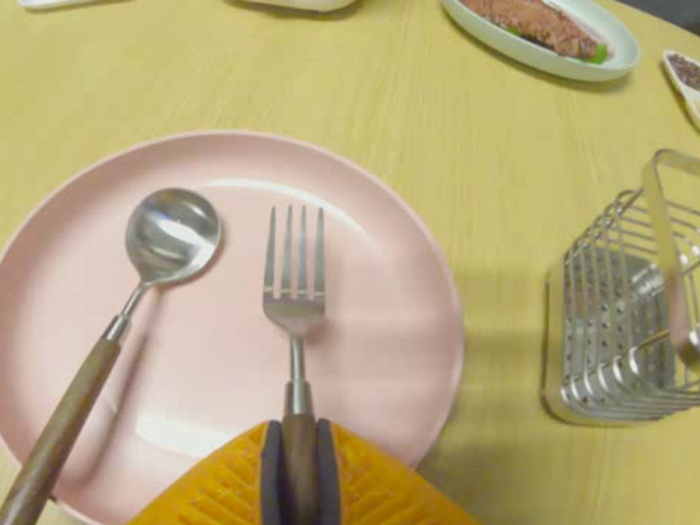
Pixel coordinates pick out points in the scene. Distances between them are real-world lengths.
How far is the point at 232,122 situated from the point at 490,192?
172mm

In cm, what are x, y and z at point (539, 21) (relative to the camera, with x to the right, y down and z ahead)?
(16.4, -22.7, 33.2)

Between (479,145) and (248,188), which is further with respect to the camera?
(479,145)

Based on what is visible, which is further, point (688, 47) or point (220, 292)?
point (688, 47)

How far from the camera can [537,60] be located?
1.102 ft

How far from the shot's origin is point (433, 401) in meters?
0.19

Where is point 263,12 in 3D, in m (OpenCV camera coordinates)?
(-0.071, -0.251, 0.362)

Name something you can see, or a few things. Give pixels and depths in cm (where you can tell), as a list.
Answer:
- fork [295,282]: 20.9 cm
- pink plate [369,338]: 21.4 cm
- wire cutlery holder [662,308]
- spoon [175,236]: 21.9 cm

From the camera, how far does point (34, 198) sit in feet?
0.80

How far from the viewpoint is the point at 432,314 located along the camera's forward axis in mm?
211

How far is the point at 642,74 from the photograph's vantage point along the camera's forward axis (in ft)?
1.28

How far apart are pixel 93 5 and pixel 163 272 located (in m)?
0.37

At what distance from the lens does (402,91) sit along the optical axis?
32.3 cm

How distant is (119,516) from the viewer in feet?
0.46

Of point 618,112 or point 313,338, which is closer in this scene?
point 313,338

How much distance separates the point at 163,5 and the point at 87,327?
13.91 inches

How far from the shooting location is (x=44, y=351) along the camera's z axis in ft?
0.62

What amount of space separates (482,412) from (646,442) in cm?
10.4
